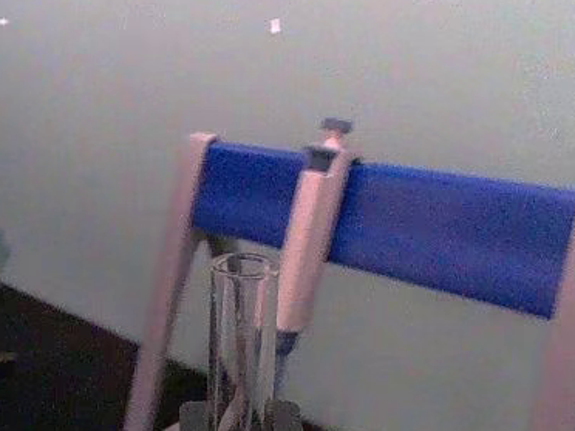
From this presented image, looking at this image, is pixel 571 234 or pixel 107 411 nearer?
pixel 571 234

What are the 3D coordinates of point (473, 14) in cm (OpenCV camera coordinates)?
(12.9, -14.0, 44.6)

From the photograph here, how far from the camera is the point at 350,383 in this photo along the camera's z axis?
54.7cm

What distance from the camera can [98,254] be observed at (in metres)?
0.72

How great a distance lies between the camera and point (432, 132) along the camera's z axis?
0.47 m

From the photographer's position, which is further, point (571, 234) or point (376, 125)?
point (376, 125)

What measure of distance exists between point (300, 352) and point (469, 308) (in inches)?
6.48

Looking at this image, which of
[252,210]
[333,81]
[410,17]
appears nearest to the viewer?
[252,210]

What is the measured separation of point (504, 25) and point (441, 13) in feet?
0.15

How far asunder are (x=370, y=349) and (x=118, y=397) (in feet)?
0.82

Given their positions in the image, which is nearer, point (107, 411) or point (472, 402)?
point (472, 402)

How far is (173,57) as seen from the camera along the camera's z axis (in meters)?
0.60

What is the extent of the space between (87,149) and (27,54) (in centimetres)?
15.8

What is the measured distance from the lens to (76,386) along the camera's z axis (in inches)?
23.30

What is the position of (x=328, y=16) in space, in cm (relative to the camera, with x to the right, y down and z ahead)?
(3.2, -16.2, 50.6)

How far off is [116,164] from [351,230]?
380mm

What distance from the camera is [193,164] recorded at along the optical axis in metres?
0.46

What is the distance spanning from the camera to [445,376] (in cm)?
49.8

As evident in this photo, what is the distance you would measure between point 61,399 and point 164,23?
386mm

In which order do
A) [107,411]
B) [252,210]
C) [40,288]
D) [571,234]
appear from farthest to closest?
[40,288]
[107,411]
[252,210]
[571,234]

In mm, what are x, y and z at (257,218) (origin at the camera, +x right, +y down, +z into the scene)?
(-22, 2, 427)

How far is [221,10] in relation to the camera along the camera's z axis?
1.845ft

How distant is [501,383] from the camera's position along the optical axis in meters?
0.47
